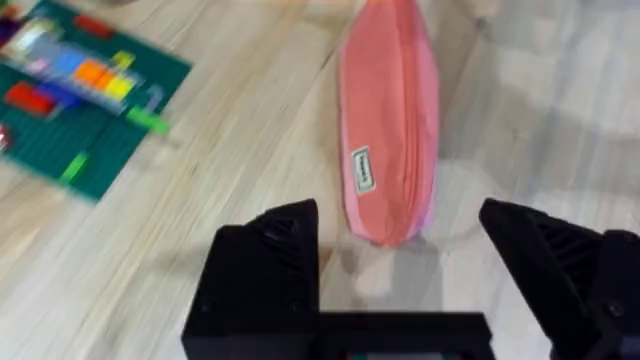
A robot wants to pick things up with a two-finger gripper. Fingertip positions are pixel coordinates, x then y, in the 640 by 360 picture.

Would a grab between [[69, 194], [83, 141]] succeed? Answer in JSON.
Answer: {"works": false, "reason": "blocked"}

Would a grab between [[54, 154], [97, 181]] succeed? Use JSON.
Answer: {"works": true}

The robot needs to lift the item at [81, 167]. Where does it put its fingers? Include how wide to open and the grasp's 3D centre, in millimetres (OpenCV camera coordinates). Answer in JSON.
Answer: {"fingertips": [[50, 157], [102, 177]], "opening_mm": 48, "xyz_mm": [-208, -14, 315]}

